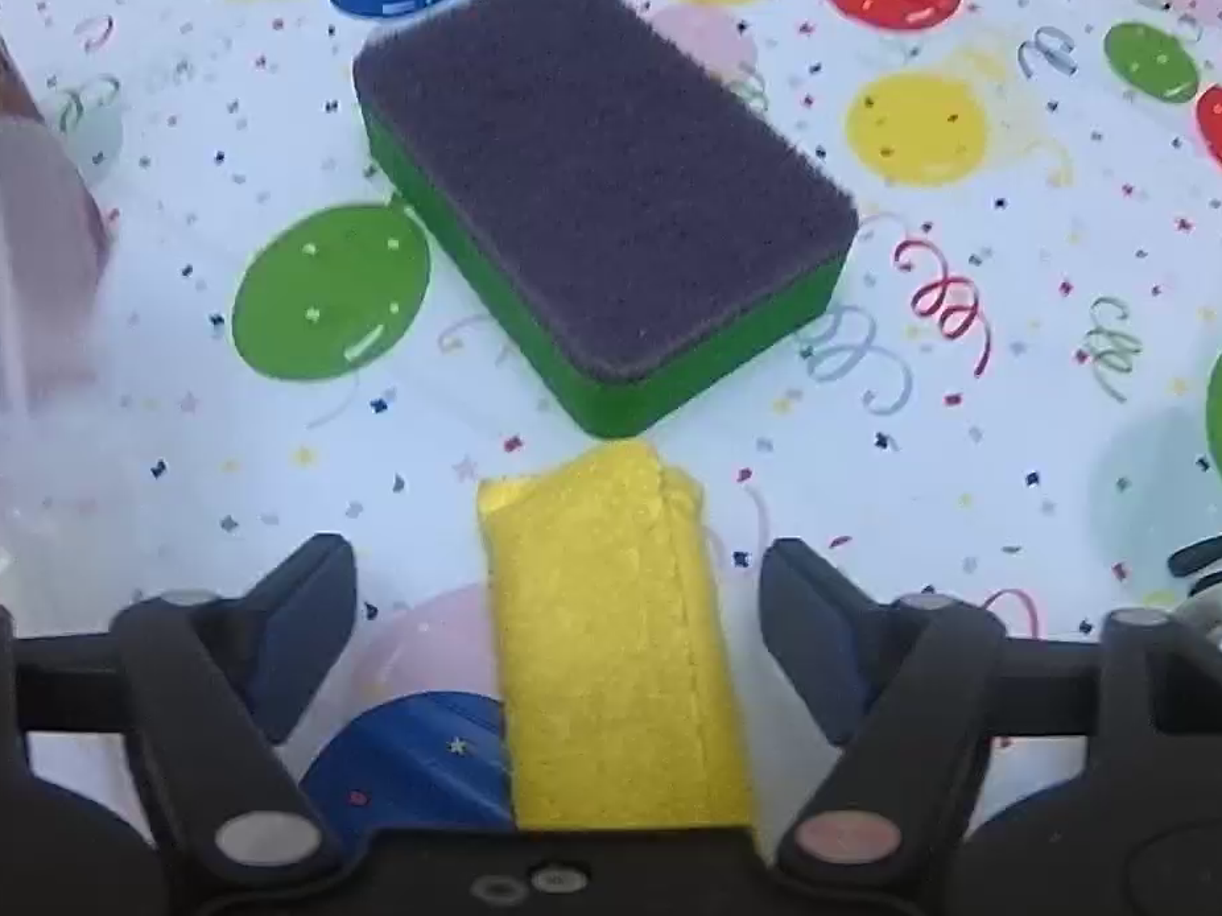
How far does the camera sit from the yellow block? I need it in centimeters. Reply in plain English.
Measured from the camera, the yellow block is 15.3 centimetres away.
